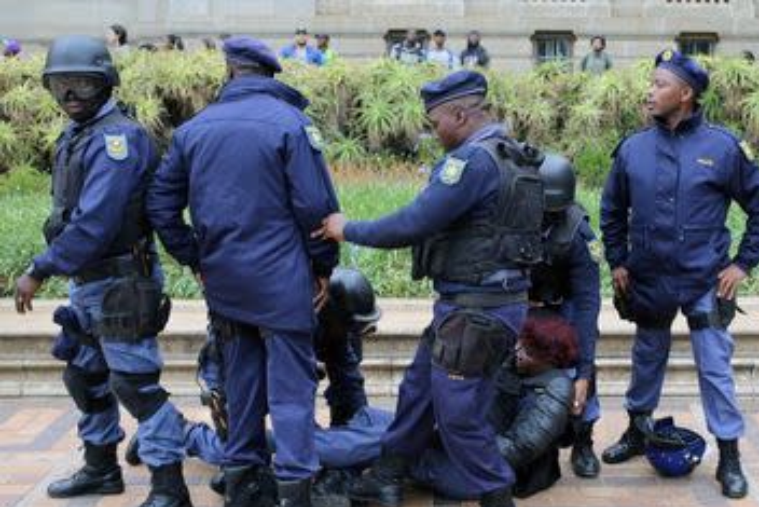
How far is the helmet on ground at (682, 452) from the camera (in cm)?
526.2
